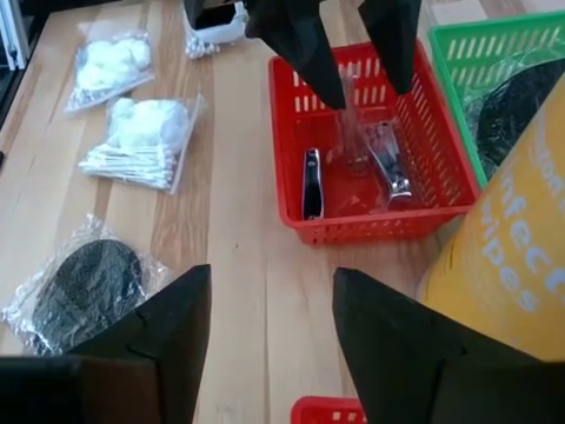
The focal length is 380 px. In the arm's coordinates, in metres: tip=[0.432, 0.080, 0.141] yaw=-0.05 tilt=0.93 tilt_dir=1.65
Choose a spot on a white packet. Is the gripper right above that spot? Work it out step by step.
White packet: pixel (113, 60)
Going straight down, the gripper lands at: (296, 371)
Gap right in the picture ≈ -0.162 m
Gap up in the picture ≈ 0.300 m
Picture right, in the arm's axes = (cos(yaw), sin(yaw)) = (cos(-0.05), sin(-0.05)) = (0.999, -0.050)
Picture up, in the arm's axes = (-sin(yaw), cos(yaw)) = (0.050, 0.999)
Move = gap right * picture right + gap up * picture up = -0.162 * (0.999, -0.050) + 0.300 * (0.050, 0.999) = (-0.147, 0.308) m
New position = tip + move = (0.432, 0.080) + (-0.147, 0.308) = (0.285, 0.388) m
Distance to move = sqrt((-0.147)^2 + 0.308^2) = 0.341 m
Lined up (within 0.02 m)? 0.341 >= 0.02, so no
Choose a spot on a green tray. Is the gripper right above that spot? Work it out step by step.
Green tray: pixel (534, 39)
Going straight down, the gripper lands at: (296, 371)
Gap right in the picture ≈ 0.198 m
Gap up in the picture ≈ 0.219 m
Picture right, in the arm's axes = (cos(yaw), sin(yaw)) = (cos(-0.05), sin(-0.05)) = (0.999, -0.050)
Picture up, in the arm's axes = (-sin(yaw), cos(yaw)) = (0.050, 0.999)
Move = gap right * picture right + gap up * picture up = 0.198 * (0.999, -0.050) + 0.219 * (0.050, 0.999) = (0.209, 0.209) m
New position = tip + move = (0.432, 0.080) + (0.209, 0.209) = (0.641, 0.289) m
Distance to move = sqrt(0.209^2 + 0.209^2) = 0.296 m
Lined up (within 0.02 m)? 0.296 >= 0.02, so no
